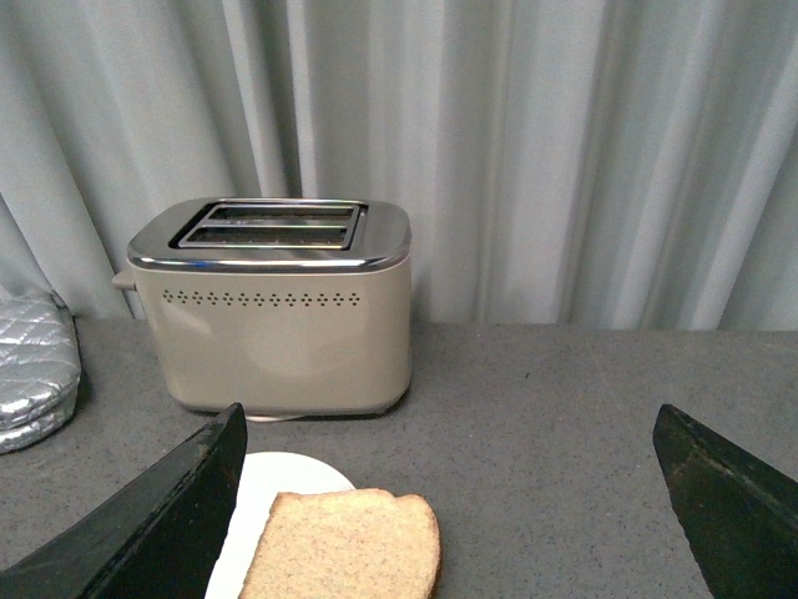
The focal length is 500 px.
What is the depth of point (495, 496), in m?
0.423
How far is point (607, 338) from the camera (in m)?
0.629
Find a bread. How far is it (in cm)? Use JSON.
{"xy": [362, 543], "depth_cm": 35.2}
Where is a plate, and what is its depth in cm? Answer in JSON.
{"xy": [269, 473], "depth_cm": 43.3}
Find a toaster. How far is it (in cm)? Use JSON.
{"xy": [276, 300], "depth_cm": 41.8}
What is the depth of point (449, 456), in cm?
46.1
